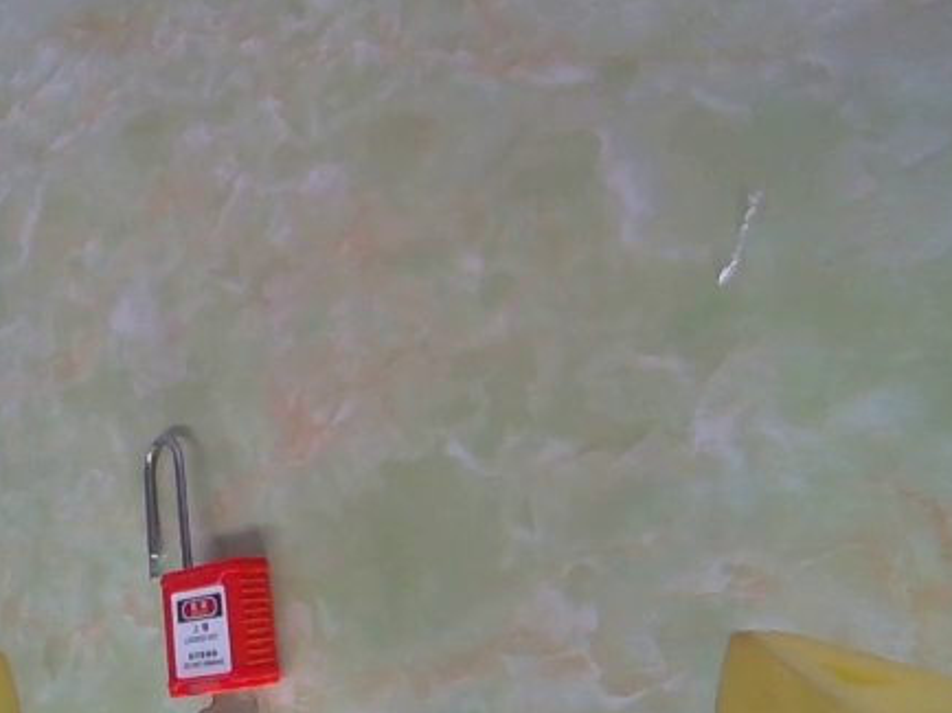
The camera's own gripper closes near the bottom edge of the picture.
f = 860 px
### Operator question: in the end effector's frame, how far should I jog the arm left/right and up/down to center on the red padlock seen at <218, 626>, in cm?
You'd move 5cm left and 15cm down.

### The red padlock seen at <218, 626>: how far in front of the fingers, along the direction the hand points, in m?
Estimated 0.17m.

